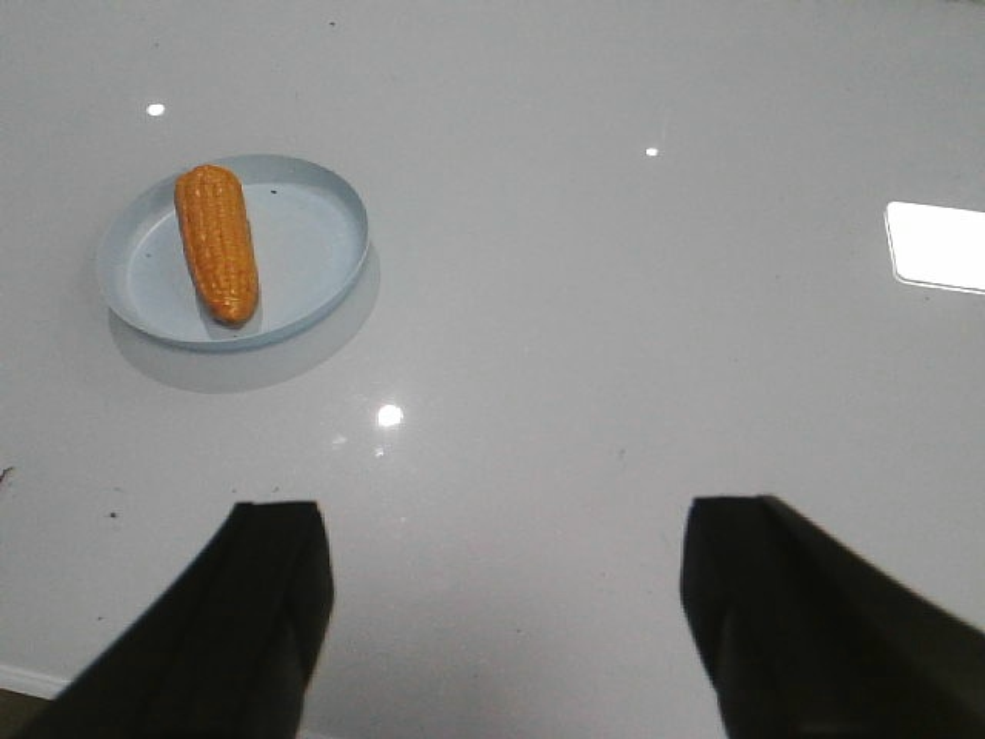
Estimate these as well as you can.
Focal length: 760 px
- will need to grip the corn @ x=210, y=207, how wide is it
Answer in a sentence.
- In reality, the corn @ x=210, y=207 is 1.6 inches wide.
